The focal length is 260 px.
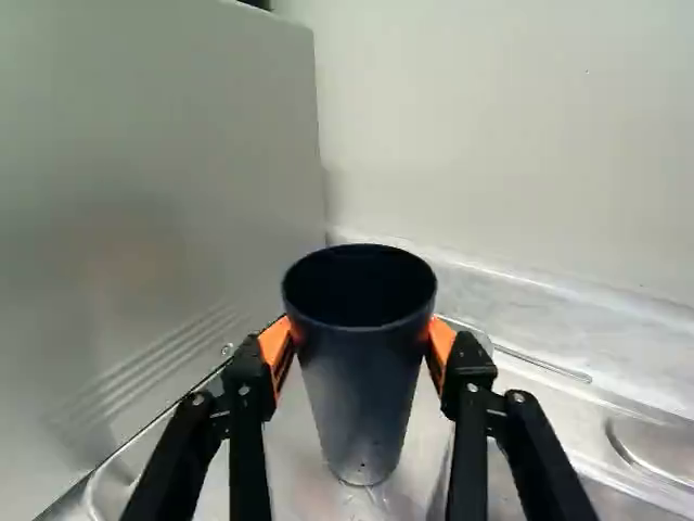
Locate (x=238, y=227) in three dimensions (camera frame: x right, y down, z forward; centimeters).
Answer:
(-10.6, -3.8, 23.2)

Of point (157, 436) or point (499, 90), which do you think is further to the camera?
point (499, 90)

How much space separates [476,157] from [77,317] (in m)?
0.363

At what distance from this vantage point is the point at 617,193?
0.793 ft

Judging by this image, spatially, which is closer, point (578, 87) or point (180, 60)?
point (180, 60)

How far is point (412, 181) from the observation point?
0.334m

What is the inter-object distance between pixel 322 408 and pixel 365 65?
1.162 feet

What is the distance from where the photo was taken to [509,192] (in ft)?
0.940

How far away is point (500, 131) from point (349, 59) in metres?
0.195

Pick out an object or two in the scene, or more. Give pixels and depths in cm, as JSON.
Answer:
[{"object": "dark cup", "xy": [367, 380], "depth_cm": 12.3}, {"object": "shiny tray", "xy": [97, 486], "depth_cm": 17.8}, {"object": "microwave", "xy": [164, 206], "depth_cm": 17.5}]

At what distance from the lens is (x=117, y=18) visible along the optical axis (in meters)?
0.131

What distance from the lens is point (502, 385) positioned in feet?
0.925

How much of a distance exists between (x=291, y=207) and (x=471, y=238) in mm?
222

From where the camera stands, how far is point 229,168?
210 millimetres

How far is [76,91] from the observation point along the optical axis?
12.7 centimetres

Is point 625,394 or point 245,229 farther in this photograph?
point 625,394

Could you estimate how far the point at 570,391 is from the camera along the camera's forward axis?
0.901 feet

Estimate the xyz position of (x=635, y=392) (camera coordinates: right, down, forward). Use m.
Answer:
(0.299, 0.130, 0.270)
